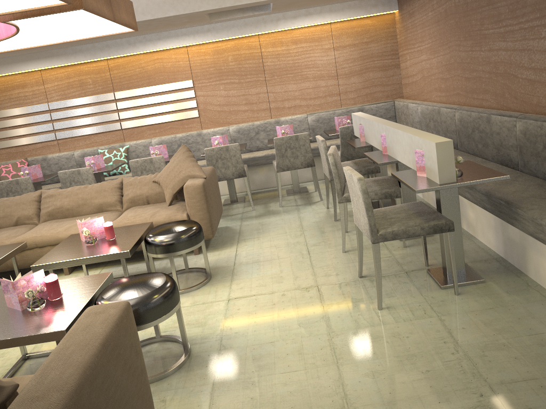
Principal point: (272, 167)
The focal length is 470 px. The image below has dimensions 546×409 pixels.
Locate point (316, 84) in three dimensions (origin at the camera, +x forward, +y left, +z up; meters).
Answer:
(6.37, -0.59, 1.12)

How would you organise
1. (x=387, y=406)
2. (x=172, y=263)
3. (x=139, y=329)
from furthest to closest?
(x=172, y=263) > (x=139, y=329) > (x=387, y=406)

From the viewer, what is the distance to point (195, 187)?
3.89 m

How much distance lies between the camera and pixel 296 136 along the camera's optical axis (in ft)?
16.3

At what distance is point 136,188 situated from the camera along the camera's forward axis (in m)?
4.38

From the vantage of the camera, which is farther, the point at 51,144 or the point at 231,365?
the point at 51,144

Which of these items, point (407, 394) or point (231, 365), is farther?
point (231, 365)

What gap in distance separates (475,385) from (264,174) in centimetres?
436

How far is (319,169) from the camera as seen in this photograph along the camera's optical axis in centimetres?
611

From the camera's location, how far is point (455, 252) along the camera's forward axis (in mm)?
2814

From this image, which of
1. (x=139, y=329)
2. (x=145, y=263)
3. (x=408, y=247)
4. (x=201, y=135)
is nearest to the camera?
(x=139, y=329)

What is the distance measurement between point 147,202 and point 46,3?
7.53 ft

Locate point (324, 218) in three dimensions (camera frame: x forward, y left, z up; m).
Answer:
(4.48, -0.49, -0.48)

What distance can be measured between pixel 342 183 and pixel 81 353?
2415 mm

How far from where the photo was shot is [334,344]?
2.38 m

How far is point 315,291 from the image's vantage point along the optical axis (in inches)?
118

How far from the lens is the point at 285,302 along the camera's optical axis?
291cm

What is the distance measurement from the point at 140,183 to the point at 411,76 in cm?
359

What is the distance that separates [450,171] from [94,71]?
17.0ft

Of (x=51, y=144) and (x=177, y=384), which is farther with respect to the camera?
(x=51, y=144)

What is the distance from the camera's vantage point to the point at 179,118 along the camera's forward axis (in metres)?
6.40

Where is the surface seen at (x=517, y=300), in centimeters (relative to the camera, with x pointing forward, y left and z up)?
(251, -130, -71)

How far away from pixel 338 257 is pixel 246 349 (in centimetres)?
123
